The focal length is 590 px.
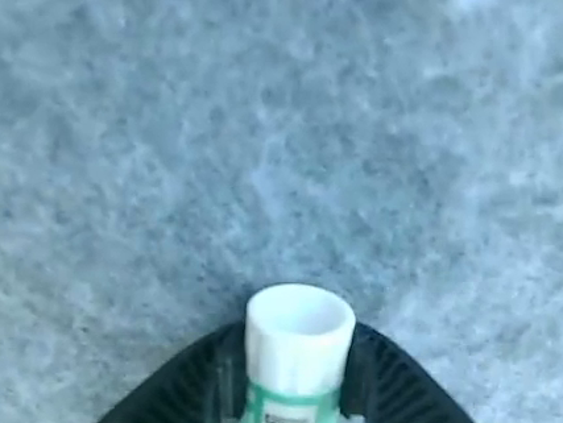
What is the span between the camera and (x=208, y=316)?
12.2 cm

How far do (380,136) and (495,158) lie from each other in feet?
0.069

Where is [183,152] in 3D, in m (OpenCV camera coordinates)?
(-0.018, -0.011, 0.110)

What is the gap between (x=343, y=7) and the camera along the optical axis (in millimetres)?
98

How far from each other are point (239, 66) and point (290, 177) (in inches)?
0.84

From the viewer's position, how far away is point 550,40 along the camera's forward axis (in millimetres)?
97

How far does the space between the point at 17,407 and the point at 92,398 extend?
0.68 inches

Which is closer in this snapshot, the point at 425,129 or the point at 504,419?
the point at 425,129

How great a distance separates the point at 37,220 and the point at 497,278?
89 millimetres

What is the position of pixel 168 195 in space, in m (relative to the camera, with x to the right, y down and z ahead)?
(-0.021, -0.003, 0.113)

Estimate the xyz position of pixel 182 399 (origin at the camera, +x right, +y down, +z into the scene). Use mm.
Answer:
(-16, 31, 98)

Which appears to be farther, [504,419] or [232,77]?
[504,419]

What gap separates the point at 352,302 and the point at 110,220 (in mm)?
50

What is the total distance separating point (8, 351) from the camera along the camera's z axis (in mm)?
129

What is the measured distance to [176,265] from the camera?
11.8cm

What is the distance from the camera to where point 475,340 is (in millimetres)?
119

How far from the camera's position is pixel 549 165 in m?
0.104

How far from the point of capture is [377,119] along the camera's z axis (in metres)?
0.104

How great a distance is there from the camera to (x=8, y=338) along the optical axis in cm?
12.8
